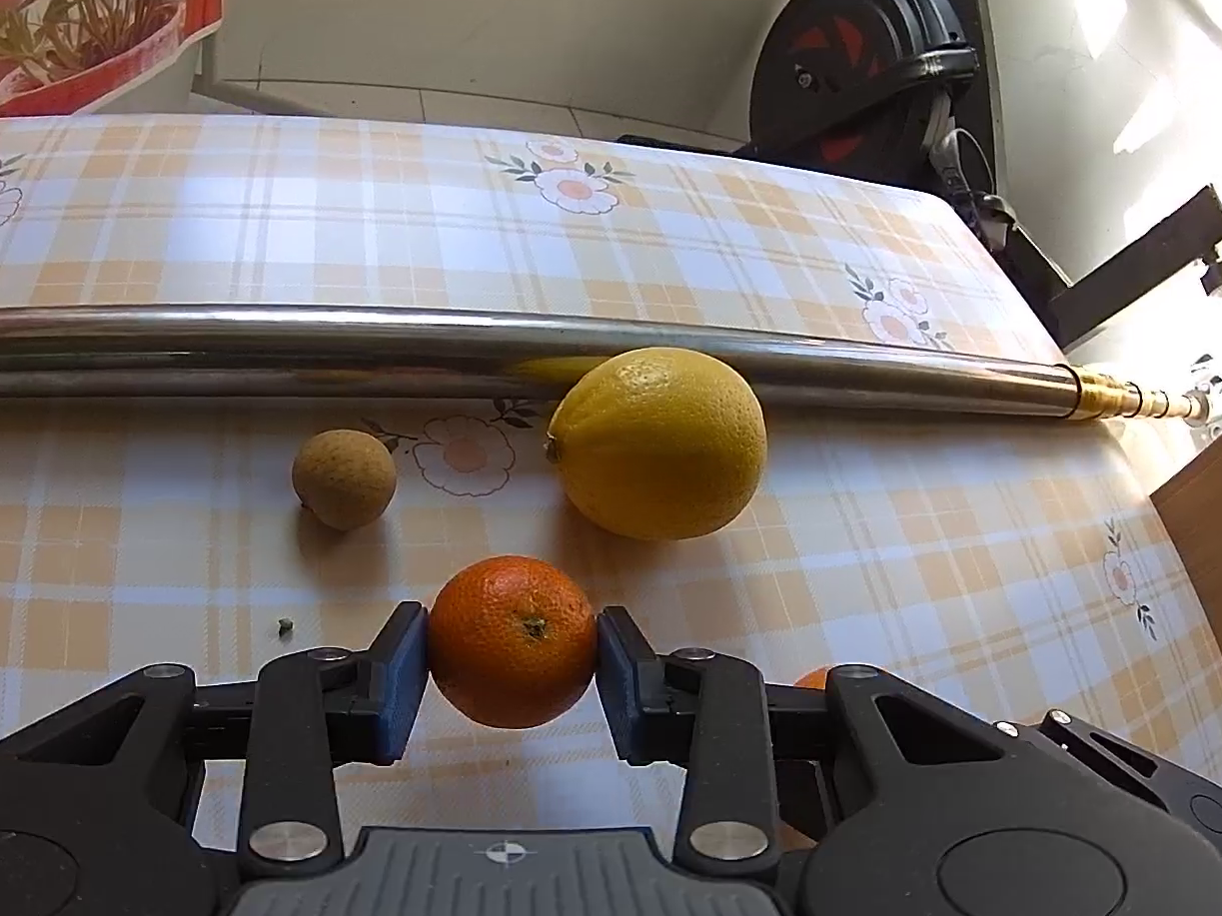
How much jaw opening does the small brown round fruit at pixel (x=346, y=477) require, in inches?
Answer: 1.1 inches
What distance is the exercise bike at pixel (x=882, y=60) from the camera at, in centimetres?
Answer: 91.1 centimetres
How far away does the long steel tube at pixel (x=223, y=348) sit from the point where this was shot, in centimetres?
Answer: 20.3 centimetres
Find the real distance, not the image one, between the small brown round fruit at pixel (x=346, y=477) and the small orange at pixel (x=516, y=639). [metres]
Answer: 0.082 metres
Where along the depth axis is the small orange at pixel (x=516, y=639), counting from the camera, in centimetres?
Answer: 12.9 centimetres
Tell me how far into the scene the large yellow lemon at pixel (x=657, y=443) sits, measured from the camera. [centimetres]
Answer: 19.5 centimetres
